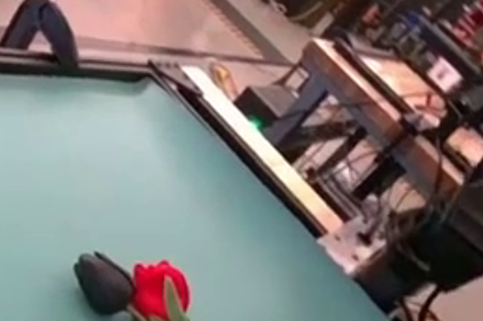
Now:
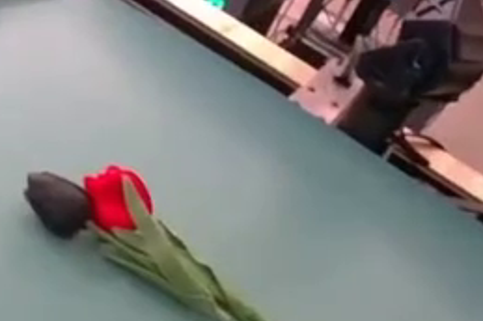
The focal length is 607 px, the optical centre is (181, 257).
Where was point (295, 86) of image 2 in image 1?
[323, 231]
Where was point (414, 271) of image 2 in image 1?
out of view
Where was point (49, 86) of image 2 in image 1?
[116, 173]
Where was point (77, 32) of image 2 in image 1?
[149, 132]
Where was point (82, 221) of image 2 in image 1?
[124, 304]
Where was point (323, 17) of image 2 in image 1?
[346, 171]
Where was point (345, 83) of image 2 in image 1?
[367, 240]
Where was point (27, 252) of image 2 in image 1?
[69, 316]
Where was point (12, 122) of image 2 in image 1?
[79, 195]
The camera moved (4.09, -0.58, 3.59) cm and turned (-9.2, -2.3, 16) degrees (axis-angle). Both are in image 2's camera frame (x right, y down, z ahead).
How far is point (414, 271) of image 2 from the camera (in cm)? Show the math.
In image 1: out of view, so can't triangulate
Depth ≈ 50.8 cm
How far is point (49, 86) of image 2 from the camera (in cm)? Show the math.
In image 1: (116, 173)
Lens distortion: small
With the camera's turn undone = (116, 173) rotated by (9.2, 2.3, -16) degrees = (104, 91)
Shift in x = 104 − 49 = 55 px
Pixels from centre = 104 − 181 = -77 px
Depth = (focal length × move right − pixels from centre × move ahead) ÷ shift = (607 × 4.09 − (-77) × 3.59) ÷ 55 = (2482.63 − (-276.43)) ÷ 55 = 2759.06 ÷ 55 = 50.2 cm
